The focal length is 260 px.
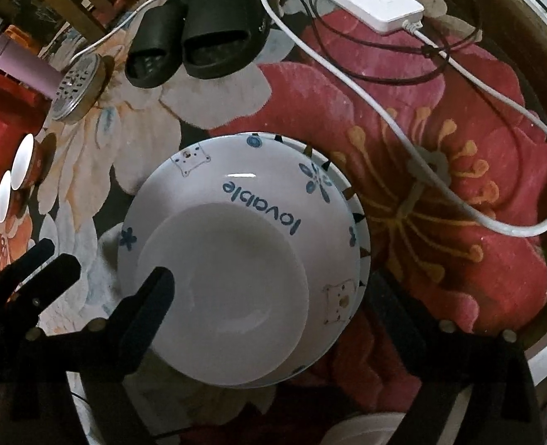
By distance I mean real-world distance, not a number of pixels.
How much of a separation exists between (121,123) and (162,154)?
104 mm

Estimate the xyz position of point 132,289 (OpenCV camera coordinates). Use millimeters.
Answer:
(-113, 56, 179)

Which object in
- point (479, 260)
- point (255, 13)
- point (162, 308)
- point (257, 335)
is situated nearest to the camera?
point (162, 308)

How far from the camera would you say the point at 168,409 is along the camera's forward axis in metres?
0.215

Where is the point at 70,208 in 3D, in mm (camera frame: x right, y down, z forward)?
(-303, -15, 290)

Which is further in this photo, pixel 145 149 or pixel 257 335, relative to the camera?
pixel 145 149

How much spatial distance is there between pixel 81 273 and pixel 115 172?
14.9 cm

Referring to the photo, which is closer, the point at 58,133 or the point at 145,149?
the point at 145,149

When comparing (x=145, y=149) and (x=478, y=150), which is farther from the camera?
(x=145, y=149)

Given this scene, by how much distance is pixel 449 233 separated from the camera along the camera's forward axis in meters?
0.189

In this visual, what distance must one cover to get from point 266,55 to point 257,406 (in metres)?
0.374

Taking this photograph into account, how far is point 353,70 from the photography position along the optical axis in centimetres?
22.7

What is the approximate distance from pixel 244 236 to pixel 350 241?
0.218ft

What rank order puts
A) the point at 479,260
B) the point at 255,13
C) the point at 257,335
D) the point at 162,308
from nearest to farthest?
the point at 162,308 < the point at 257,335 < the point at 479,260 < the point at 255,13

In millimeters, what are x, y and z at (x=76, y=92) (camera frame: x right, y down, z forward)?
(-320, -204, 277)

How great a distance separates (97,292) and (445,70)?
50.4 cm

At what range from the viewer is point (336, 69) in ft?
0.721

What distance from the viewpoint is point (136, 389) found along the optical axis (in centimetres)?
23.1

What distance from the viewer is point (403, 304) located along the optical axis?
0.083m

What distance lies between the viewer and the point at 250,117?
0.799 feet

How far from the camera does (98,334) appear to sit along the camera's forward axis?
63 millimetres

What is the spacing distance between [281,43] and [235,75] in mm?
70

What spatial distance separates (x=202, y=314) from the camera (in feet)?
0.486
